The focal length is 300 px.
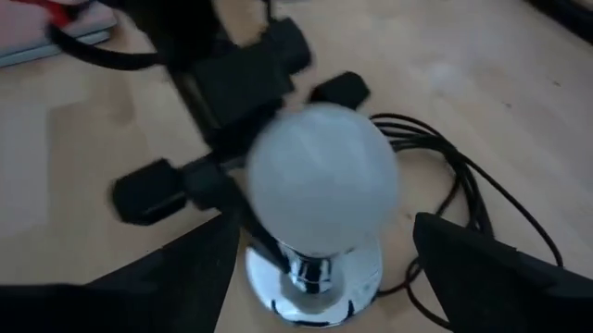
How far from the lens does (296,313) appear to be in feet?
0.70

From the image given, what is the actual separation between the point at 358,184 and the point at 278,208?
0.03 metres

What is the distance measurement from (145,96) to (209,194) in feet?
0.68

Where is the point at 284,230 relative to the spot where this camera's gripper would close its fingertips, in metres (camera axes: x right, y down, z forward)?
(-0.016, 0.005, 0.003)

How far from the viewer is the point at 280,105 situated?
16.1 cm

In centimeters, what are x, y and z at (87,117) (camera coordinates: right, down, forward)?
(-22.7, -5.4, 32.1)

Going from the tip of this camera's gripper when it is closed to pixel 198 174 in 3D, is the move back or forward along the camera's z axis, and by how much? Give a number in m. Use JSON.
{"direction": "forward", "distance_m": 0.084}

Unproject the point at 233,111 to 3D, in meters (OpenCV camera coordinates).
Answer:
(-0.032, -0.028, 0.148)

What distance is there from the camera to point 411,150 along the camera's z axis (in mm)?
287

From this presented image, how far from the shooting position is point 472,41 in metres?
0.37

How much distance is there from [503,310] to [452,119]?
10.89 inches

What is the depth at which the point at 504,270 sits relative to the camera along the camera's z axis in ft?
0.21

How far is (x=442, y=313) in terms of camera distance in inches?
8.49

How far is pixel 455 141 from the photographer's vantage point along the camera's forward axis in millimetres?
291

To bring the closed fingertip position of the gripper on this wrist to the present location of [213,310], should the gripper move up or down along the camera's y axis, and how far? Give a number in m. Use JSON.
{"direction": "down", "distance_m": 0.021}

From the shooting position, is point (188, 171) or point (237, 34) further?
point (237, 34)

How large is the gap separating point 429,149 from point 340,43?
0.18m

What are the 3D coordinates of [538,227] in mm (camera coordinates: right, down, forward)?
(195, 48, 242)

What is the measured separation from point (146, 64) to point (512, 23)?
0.43m

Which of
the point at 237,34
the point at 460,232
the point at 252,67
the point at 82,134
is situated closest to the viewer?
the point at 460,232

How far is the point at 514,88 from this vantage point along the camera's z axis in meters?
0.32

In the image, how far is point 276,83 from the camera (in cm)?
15.2

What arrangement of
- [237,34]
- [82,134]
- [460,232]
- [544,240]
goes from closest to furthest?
1. [460,232]
2. [544,240]
3. [82,134]
4. [237,34]

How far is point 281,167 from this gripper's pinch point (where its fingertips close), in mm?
25

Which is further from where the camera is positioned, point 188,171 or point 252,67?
point 188,171

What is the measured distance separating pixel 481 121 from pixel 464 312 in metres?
0.28

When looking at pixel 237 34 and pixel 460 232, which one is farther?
pixel 237 34
